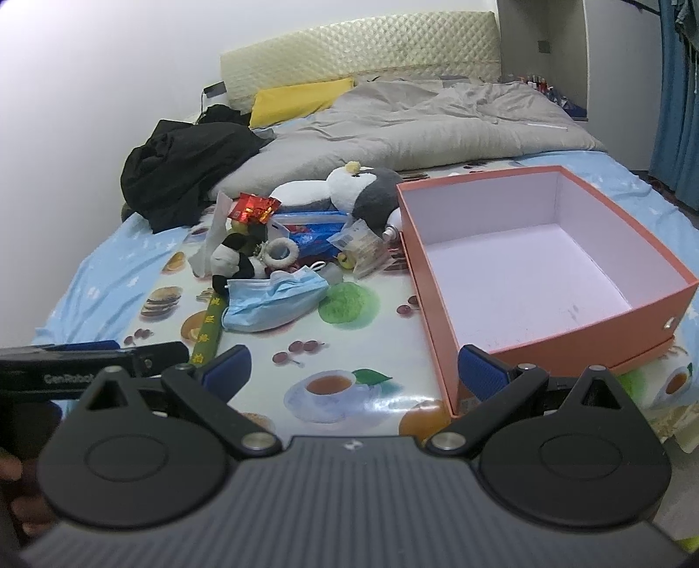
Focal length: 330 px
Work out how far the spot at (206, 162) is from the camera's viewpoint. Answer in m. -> 0.86m
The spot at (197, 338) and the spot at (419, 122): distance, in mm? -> 795mm
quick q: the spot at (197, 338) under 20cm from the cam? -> No
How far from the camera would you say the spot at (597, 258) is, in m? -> 0.41m
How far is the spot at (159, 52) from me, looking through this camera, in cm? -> 164cm
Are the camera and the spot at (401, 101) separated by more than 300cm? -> No
